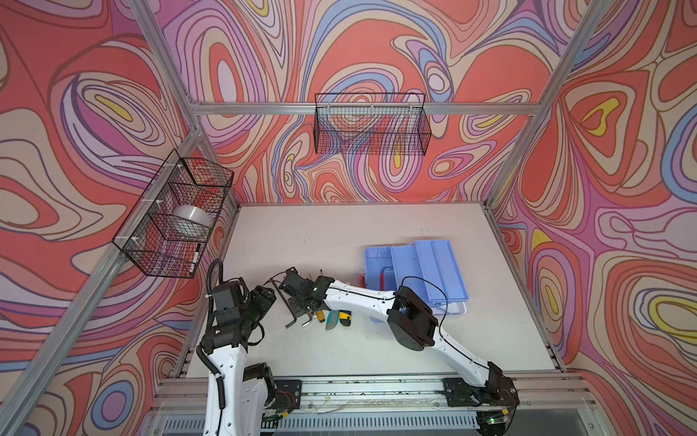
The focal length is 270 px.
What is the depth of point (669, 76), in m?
0.564
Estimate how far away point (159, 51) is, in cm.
76.6
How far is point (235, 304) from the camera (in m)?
0.607
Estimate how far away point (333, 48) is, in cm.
81.4
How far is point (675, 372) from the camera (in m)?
0.548
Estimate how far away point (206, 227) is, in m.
0.727
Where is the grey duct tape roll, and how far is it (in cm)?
(196, 214), 75.3 cm
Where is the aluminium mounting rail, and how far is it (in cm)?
(172, 394), 75.9 cm
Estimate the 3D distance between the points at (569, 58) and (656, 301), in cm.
70.5
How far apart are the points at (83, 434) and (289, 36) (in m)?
1.086
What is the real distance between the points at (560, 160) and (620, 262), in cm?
35.9
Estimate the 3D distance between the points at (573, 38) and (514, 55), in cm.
15.2
